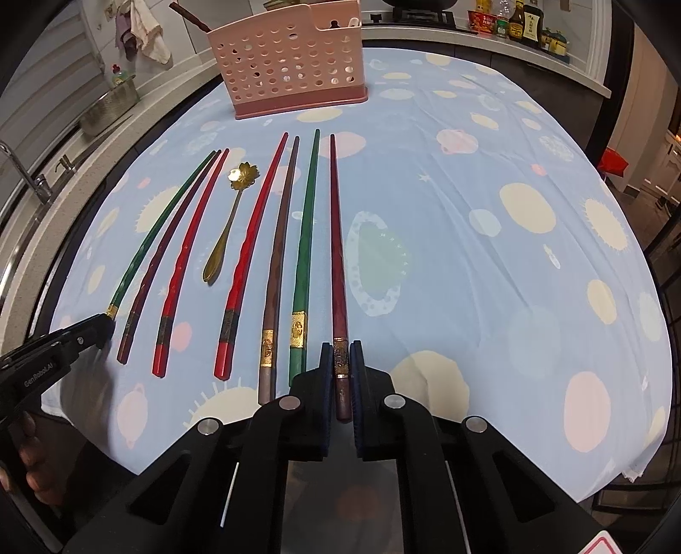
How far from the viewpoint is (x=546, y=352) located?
110 mm

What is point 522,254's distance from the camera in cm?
14.1

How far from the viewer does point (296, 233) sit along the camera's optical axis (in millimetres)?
169

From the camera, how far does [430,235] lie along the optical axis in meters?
0.156

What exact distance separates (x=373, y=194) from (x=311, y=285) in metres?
0.082

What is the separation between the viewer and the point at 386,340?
0.128 metres

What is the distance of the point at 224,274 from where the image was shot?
161mm

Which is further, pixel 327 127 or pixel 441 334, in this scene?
pixel 327 127

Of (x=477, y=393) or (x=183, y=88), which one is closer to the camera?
(x=477, y=393)

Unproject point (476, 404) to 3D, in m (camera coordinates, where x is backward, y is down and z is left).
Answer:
(-0.105, 0.056, -0.064)

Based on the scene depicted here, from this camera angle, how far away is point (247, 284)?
6.07 inches

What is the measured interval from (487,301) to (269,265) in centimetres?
13.0

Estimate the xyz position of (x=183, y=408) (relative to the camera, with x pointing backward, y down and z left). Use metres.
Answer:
(-0.119, 0.070, 0.091)

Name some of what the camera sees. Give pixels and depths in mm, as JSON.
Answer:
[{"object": "dark red chopstick", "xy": [337, 255], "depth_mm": 156}, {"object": "tablecloth", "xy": [489, 276], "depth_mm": 137}]

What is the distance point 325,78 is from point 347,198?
0.652ft

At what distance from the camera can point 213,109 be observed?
13.11 inches

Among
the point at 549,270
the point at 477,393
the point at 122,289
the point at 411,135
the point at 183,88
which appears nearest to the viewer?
the point at 477,393

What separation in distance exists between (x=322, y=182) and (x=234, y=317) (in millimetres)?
119
